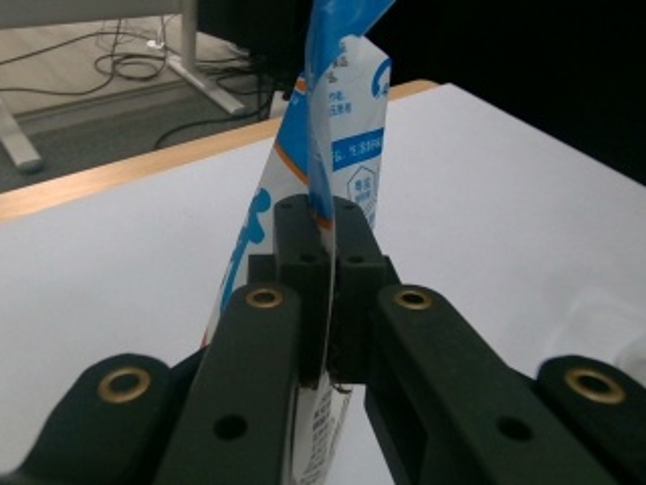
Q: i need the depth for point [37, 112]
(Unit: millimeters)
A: 1414 mm
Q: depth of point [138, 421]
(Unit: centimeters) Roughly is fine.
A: 5 cm
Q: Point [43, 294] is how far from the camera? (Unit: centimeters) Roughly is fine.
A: 22 cm
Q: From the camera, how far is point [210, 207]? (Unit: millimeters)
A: 305 mm
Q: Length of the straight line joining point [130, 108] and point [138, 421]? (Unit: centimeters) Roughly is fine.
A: 175 cm
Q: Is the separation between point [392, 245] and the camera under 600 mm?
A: yes
